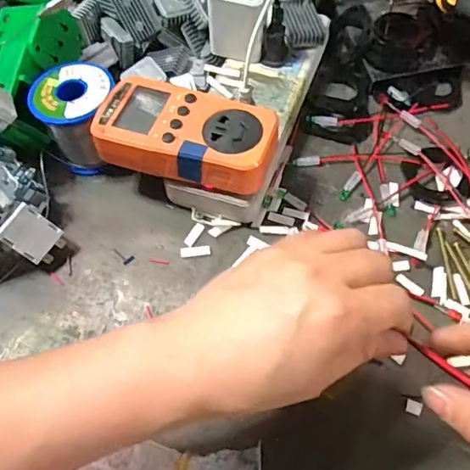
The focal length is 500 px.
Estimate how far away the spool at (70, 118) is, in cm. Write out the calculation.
Edges: (76, 61), (76, 174)
Real span ≈ 9.3 cm
Span in pixels = 174 - 61 = 113 px
Distance = focal length * real span / span in pixels = 500 * 9.3 / 113 = 41.2 cm
